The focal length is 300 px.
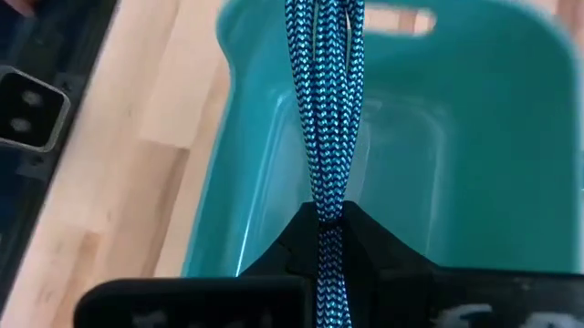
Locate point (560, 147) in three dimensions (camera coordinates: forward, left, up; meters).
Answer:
(0.106, -0.095, 0.006)

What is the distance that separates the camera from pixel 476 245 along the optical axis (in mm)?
145

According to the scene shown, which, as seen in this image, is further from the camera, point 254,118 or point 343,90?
point 254,118

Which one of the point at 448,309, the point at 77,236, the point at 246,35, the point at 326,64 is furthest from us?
the point at 77,236

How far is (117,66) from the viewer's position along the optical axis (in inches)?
8.56

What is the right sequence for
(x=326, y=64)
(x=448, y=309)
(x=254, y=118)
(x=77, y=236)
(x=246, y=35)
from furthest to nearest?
1. (x=77, y=236)
2. (x=254, y=118)
3. (x=246, y=35)
4. (x=326, y=64)
5. (x=448, y=309)

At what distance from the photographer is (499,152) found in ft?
0.446

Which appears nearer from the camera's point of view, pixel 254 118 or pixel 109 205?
pixel 254 118

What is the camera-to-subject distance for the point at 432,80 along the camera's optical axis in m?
0.152

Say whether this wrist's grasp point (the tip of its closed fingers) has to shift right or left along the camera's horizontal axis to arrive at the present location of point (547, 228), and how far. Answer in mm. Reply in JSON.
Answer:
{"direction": "right", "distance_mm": 80}

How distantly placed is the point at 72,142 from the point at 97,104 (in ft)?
0.107

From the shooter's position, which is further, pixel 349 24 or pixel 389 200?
pixel 389 200

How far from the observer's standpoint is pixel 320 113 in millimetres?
88

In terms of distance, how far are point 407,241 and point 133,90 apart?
0.212 meters

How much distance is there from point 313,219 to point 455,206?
0.378ft

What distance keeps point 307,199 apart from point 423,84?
0.092 metres

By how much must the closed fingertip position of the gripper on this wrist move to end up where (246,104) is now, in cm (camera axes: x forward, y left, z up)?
(4.0, 3.6, 4.8)

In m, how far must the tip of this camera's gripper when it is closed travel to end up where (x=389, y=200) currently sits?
0.080

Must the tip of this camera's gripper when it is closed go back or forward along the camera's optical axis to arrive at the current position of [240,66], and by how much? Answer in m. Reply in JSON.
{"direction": "forward", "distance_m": 0.024}

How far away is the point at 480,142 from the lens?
0.151 m

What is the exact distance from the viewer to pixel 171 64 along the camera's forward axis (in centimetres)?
21.2

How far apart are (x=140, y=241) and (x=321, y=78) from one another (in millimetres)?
170

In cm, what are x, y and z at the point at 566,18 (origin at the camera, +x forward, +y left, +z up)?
(18.5, -17.0, 9.2)

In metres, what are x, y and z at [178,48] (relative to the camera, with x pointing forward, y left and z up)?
(0.214, 0.087, 0.084)

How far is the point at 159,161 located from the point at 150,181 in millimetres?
15

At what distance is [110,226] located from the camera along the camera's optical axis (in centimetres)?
19.6

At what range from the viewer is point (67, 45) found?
0.732 feet
